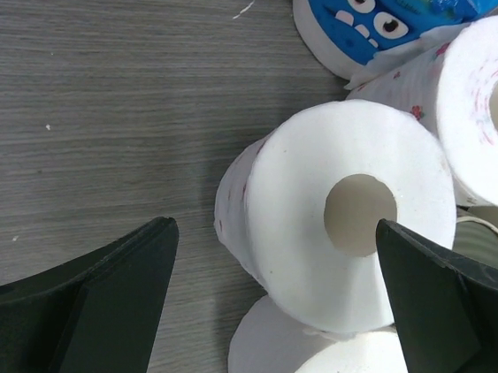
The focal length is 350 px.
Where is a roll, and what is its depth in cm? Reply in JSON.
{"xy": [303, 198], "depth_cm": 15.0}
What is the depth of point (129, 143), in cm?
23.5
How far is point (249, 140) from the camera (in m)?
0.260
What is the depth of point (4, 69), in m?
0.215
